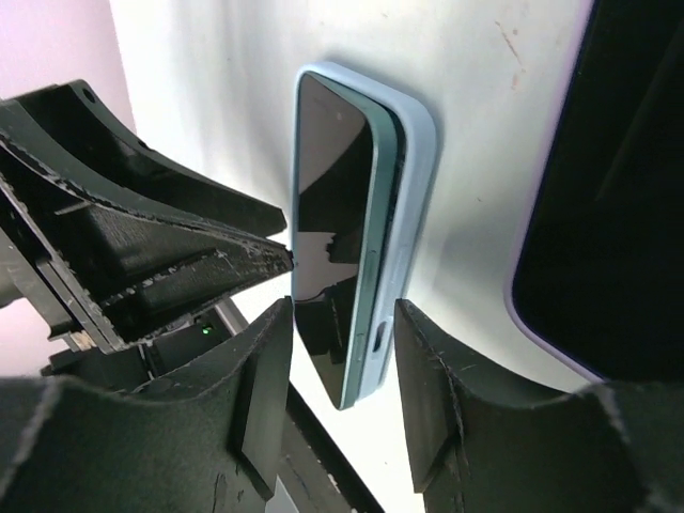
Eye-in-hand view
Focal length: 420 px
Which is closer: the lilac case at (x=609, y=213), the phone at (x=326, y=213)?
the lilac case
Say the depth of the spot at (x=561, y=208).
9.4 cm
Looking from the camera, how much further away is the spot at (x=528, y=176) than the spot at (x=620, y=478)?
8.0 cm
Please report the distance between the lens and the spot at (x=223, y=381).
7.8 cm
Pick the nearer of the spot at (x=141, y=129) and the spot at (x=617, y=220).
the spot at (x=617, y=220)
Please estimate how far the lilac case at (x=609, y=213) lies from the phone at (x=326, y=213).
10.7 cm
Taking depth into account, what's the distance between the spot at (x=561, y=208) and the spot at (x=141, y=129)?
52.8 cm
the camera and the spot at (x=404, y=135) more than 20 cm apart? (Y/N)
N
